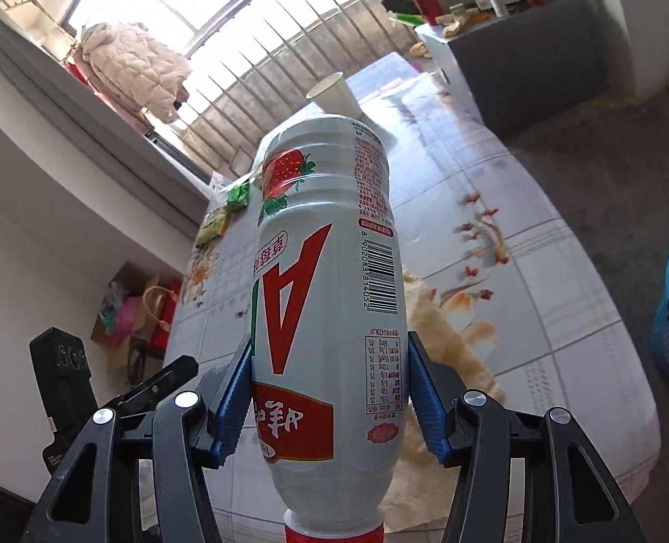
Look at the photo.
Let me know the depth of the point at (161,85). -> 51 inches
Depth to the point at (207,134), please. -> 83 inches
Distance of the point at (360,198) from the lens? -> 4 inches
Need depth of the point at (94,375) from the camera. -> 43 inches
